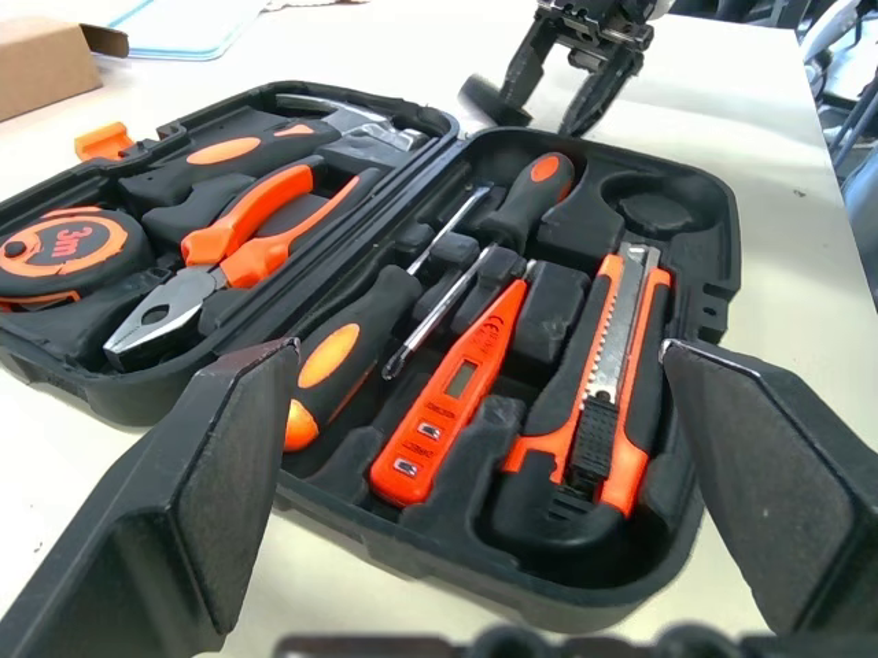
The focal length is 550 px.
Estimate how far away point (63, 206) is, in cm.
23.8
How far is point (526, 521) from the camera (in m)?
0.144
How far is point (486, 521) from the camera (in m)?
0.146
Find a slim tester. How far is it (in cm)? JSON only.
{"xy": [453, 403], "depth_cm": 16.9}
